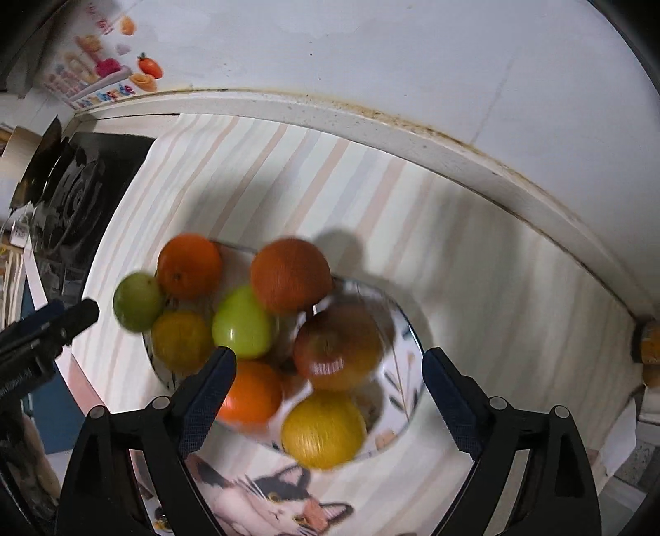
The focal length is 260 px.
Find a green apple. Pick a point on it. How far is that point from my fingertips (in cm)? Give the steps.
Where the fingertips would meet: pixel (330, 350), depth ≈ 12.9 cm
Green apple: pixel (241, 326), depth ≈ 17.4 cm
Ahead = object depth − fingertip depth = 17.4 − 12.9 = 4.5 cm
Right of the fingertips ≈ -6.3 cm
Down from the fingertips ≈ -0.3 cm
Straight-line distance = √(ahead² + right² + down²) = √(4.5² + (-6.3)² + (-0.3)²) = 7.7 cm
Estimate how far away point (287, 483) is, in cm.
19.6
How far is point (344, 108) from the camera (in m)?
0.211
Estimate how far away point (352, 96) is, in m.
0.197
